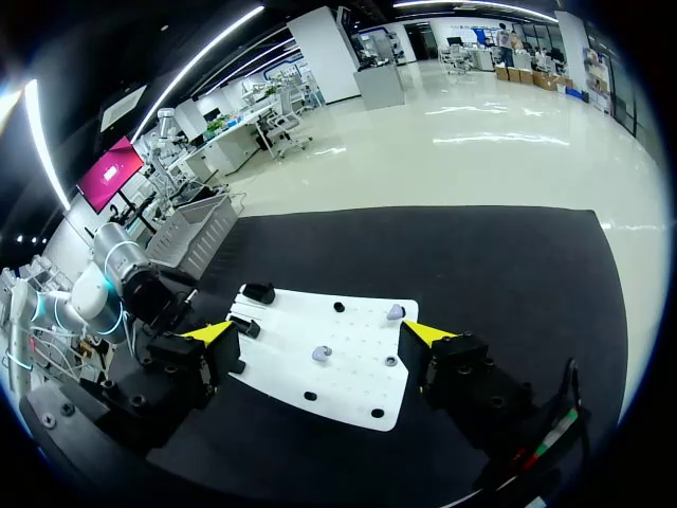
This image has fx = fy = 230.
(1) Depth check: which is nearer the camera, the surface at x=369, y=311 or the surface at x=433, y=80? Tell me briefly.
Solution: Going with the surface at x=369, y=311.
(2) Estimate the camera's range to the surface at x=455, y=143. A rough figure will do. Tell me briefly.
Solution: 1.8 m from the camera.
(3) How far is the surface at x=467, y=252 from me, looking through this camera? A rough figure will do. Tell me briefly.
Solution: Depth: 0.3 m.
